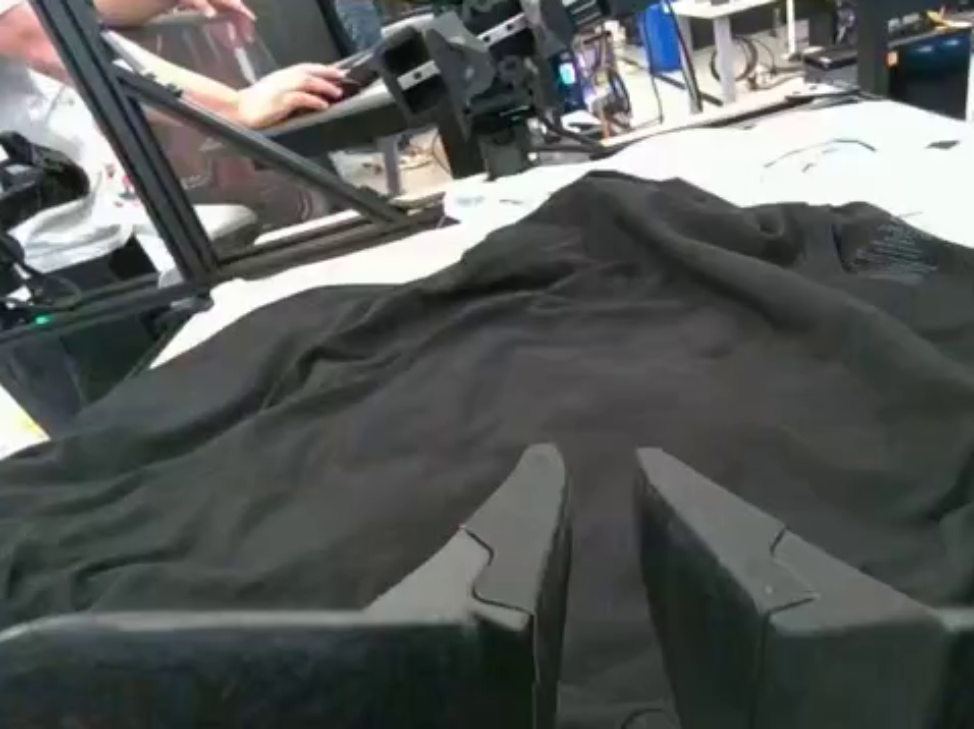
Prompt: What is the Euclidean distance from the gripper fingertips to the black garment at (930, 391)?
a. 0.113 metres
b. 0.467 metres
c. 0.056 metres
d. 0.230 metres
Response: d

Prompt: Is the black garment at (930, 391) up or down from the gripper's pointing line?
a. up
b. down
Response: b

